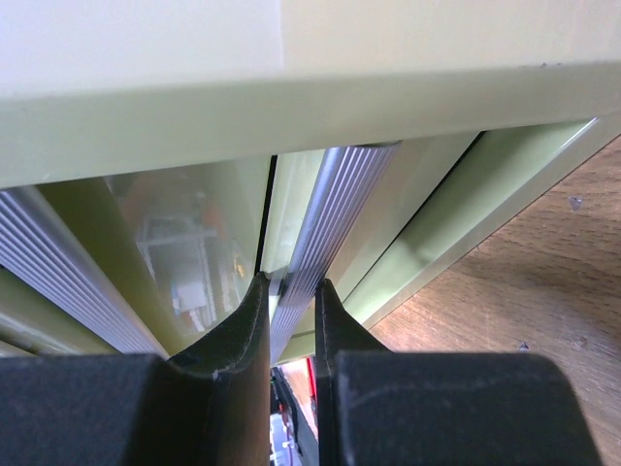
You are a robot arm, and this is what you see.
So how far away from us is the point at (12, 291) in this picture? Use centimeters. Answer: 9.5 cm
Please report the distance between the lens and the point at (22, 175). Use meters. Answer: 0.058 m
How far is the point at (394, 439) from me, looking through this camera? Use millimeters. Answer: 29 mm
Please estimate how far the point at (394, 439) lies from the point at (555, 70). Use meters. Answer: 0.068 m
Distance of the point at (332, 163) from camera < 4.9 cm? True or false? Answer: false
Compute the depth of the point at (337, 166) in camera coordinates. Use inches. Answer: 3.1 in
